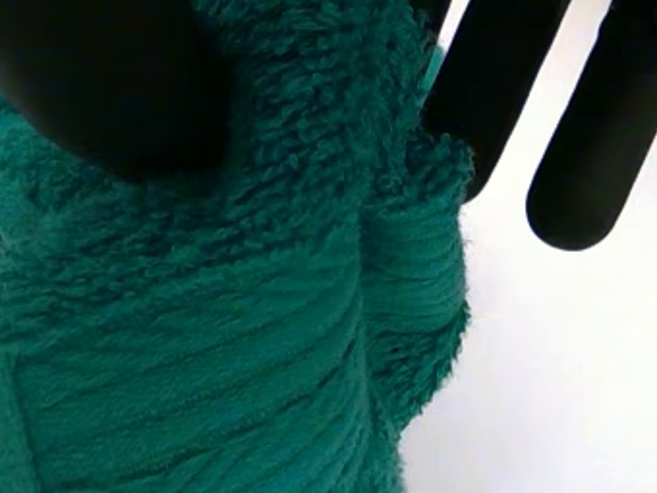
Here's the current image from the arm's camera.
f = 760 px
Tell me the distance between the camera and the spot at pixel (470, 445).
1. 0.266 m
2. 0.152 m
3. 0.050 m
4. 0.087 m
1. 0.266 m
Give me the range from the camera to the spot at pixel (617, 420).
1. 0.311 m
2. 0.878 m
3. 0.522 m
4. 0.185 m
1. 0.311 m
How far is the spot at pixel (470, 445) located from the spot at pixel (516, 242)?
1. 0.116 m
2. 0.326 m
3. 0.195 m
4. 0.069 m
1. 0.116 m
If I'm looking through this camera, how far away is the spot at pixel (516, 242)?
1. 0.205 m
2. 0.350 m
3. 0.120 m
2. 0.350 m
Need depth of the spot at pixel (501, 312) from the camera.
1. 0.315 m
2. 0.192 m
1. 0.315 m
